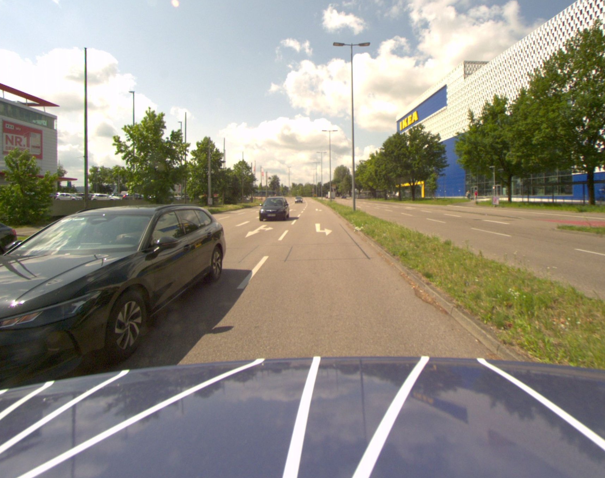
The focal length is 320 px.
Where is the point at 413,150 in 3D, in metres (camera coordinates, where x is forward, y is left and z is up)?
(58.01, -21.10, 16.82)

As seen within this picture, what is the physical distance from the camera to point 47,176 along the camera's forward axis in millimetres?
18831

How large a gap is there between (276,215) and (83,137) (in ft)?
45.4

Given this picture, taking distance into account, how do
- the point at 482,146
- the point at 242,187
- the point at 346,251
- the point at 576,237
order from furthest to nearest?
the point at 242,187 → the point at 482,146 → the point at 576,237 → the point at 346,251

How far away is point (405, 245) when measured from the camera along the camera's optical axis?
9.10 metres

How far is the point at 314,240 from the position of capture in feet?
38.8

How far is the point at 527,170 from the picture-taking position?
38.2 metres

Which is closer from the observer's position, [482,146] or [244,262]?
[244,262]

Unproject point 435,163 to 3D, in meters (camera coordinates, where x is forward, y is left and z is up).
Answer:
(58.09, -25.28, 14.19)

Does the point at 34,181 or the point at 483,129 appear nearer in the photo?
the point at 34,181

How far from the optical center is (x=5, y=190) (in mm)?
18080

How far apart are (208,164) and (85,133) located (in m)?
25.9

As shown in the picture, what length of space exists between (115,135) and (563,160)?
41.1 m

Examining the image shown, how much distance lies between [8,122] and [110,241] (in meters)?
105

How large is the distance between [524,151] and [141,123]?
131 ft

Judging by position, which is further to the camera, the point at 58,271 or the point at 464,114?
the point at 464,114

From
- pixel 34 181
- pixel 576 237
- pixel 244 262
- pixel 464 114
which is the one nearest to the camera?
pixel 244 262

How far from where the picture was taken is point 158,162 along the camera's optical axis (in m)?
31.8

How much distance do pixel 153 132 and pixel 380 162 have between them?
52.9 metres

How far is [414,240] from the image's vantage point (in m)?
9.83

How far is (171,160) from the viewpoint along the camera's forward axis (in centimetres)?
3323

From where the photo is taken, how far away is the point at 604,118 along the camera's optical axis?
76.9 ft

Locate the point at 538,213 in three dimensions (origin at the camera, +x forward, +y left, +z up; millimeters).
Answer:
(24721, -18987, 2059)
